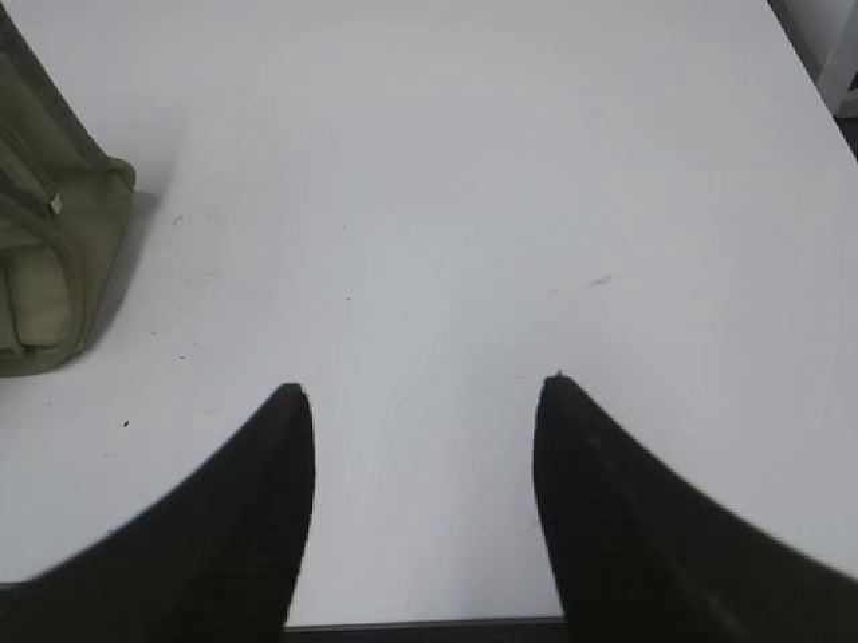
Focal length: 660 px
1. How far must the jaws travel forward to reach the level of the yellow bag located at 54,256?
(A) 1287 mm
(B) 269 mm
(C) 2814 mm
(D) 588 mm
B
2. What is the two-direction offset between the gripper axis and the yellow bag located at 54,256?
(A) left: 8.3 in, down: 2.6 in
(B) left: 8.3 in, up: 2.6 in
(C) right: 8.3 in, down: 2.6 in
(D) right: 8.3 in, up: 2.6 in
A
